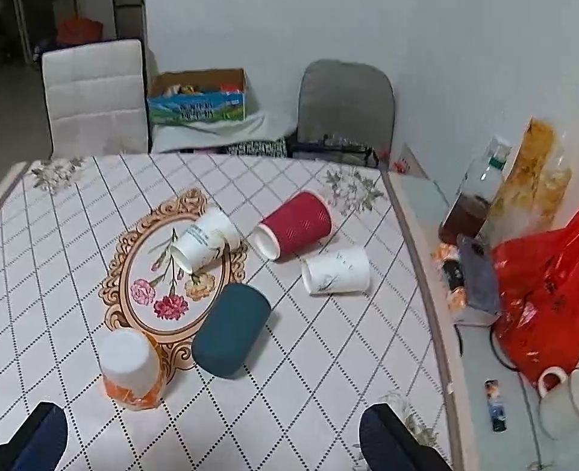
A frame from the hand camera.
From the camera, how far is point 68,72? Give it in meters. 1.067 meters
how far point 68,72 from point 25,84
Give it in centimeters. 276.4 centimeters
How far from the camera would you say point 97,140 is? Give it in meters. 1.224 meters
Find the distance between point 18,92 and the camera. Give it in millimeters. 2719 millimeters
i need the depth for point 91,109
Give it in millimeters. 1164 millimeters
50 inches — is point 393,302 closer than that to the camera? yes
